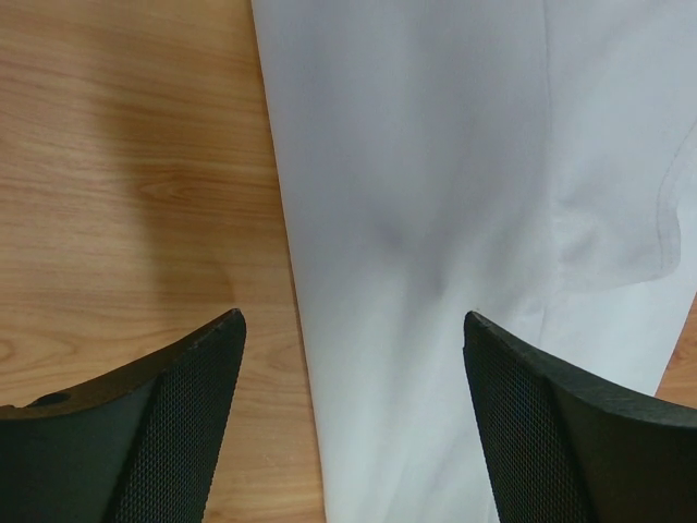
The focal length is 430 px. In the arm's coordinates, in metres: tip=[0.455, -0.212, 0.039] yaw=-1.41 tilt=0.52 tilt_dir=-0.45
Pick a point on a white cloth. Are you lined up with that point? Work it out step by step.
White cloth: at (436, 218)
Going straight down, the gripper lands at: (335, 293)
Error right in the image ~ 0.042 m
Error up in the image ~ 0.028 m
Image right, in the arm's axes = (cos(yaw), sin(yaw)) = (cos(-1.41), sin(-1.41)) = (0.160, -0.987)
Image up, in the arm's axes = (-sin(yaw), cos(yaw)) = (0.987, 0.160)
Move = error right * image right + error up * image up = 0.042 * (0.160, -0.987) + 0.028 * (0.987, 0.160) = (0.034, -0.037) m
Target = tip + move = (0.455, -0.212) + (0.034, -0.037) = (0.489, -0.249) m
Length of the move = sqrt(0.034**2 + (-0.037)**2) = 0.050 m
Lined up (within 0.02 m)? 0.050 >= 0.02, so no
